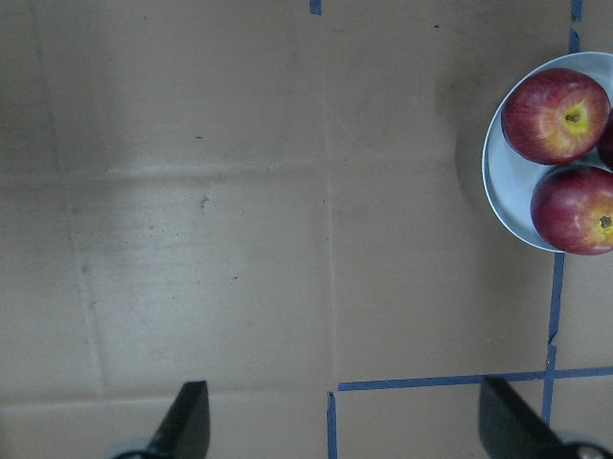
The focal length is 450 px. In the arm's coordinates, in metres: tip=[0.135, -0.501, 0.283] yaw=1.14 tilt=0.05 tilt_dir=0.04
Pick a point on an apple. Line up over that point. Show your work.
Apple: pixel (556, 112)
Going straight down, the gripper lands at: (315, 246)
Error right in the picture ≈ 0.189 m
Error up in the picture ≈ 0.116 m
Picture right, in the arm's axes = (cos(yaw), sin(yaw)) = (cos(1.14), sin(1.14)) = (0.418, 0.909)
Picture up, in the arm's axes = (-sin(yaw), cos(yaw)) = (-0.909, 0.418)
Move = error right * picture right + error up * picture up = 0.189 * (0.418, 0.909) + 0.116 * (-0.909, 0.418) = (-0.026, 0.220) m
Target = tip + move = (0.135, -0.501) + (-0.026, 0.220) = (0.109, -0.281) m
Length of the move = sqrt((-0.026)^2 + 0.220^2) = 0.222 m
Lined up before the move (within 0.02 m)? 0.222 >= 0.02, so no
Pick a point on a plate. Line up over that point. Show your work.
Plate: pixel (511, 177)
Going straight down, the gripper lands at: (315, 246)
Error right in the picture ≈ 0.186 m
Error up in the picture ≈ 0.064 m
Picture right, in the arm's axes = (cos(yaw), sin(yaw)) = (cos(1.14), sin(1.14)) = (0.418, 0.909)
Picture up, in the arm's axes = (-sin(yaw), cos(yaw)) = (-0.909, 0.418)
Move = error right * picture right + error up * picture up = 0.186 * (0.418, 0.909) + 0.064 * (-0.909, 0.418) = (0.020, 0.196) m
Target = tip + move = (0.135, -0.501) + (0.020, 0.196) = (0.155, -0.305) m
Length of the move = sqrt(0.020^2 + 0.196^2) = 0.197 m
Lined up before the move (within 0.02 m)? 0.197 >= 0.02, so no
